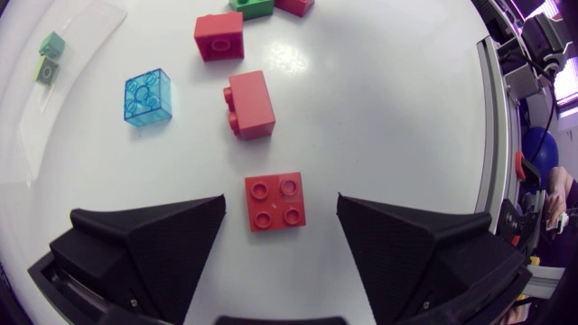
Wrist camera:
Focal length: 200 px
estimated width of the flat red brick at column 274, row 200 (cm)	3.1
